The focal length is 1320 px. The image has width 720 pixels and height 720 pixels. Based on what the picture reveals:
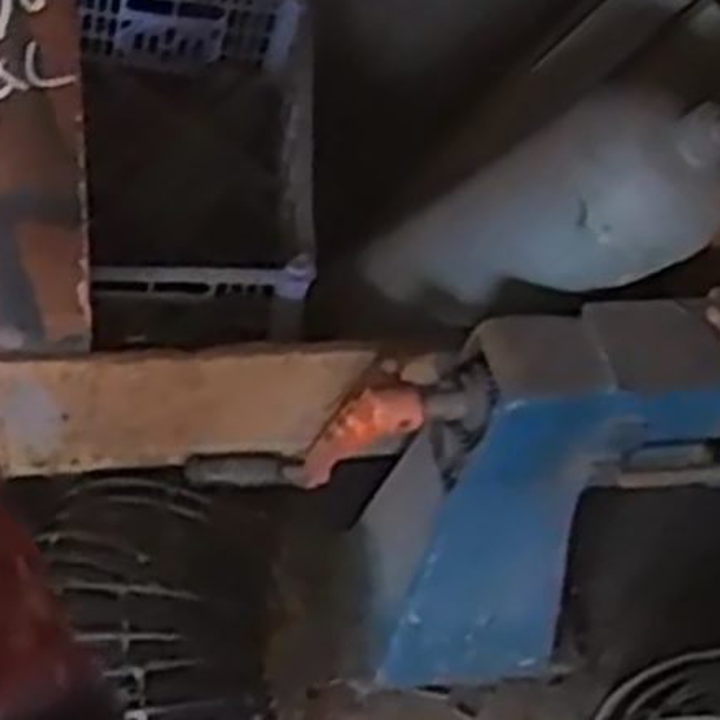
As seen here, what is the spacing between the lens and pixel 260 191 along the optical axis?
1506 mm

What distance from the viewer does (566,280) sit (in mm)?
1162

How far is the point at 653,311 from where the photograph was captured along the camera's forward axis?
1.145m

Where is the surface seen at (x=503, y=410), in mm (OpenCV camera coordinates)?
(118, 39, 1118)

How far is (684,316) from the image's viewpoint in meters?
1.140

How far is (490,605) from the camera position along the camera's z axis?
1277mm

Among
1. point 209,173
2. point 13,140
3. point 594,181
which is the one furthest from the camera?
point 209,173

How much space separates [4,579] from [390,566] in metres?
1.001

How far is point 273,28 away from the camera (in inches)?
61.44

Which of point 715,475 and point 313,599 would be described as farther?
point 313,599

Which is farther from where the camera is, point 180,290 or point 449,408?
point 180,290

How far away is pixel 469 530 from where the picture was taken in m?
1.223

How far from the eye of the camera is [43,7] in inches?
35.20

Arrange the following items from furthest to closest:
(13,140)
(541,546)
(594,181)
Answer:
(541,546) > (594,181) > (13,140)

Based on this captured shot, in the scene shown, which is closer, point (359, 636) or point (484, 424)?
point (484, 424)

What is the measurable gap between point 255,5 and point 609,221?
2.122ft

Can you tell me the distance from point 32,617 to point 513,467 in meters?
0.857

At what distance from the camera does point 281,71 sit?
5.181ft

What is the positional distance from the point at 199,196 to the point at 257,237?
3.30 inches

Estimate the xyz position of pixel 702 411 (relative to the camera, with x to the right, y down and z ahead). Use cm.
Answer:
(28.7, 4.1, 115.1)

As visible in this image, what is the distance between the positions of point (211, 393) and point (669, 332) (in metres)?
0.429

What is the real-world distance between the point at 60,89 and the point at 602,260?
0.477 meters

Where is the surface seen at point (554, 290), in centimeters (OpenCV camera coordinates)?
(17.0, -6.3, 117.4)
